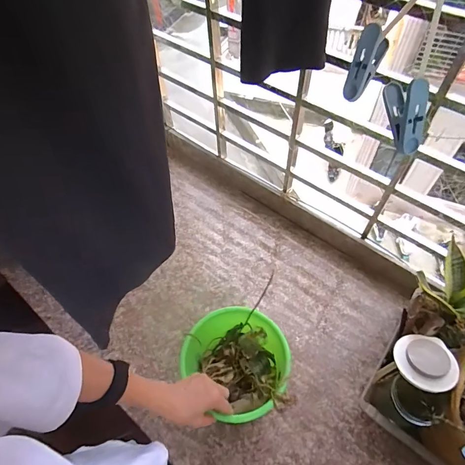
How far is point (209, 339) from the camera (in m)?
0.620
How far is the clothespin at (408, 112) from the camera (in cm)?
23.7
